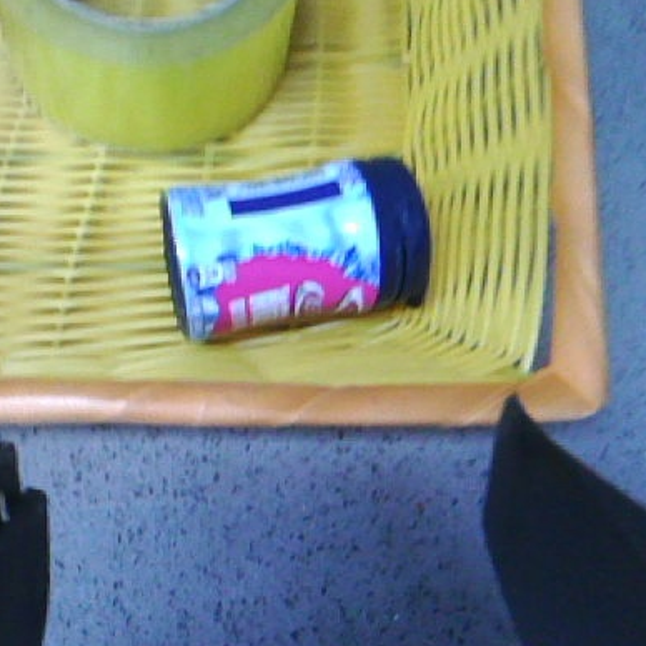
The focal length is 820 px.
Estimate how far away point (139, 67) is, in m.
0.260
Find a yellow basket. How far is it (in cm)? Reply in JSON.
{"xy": [7, 298], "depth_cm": 27.8}
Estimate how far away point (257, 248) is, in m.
0.237
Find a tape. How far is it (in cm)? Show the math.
Position in the image: (137, 82)
Edges: (0, 19), (292, 19)
Size in pixels = 292 - 0 = 292 px
Real size: about 9.7 cm
Depth = focal length * real size / size in pixels = 820 * 9.7 / 292 = 27.2 cm
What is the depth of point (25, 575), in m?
0.108
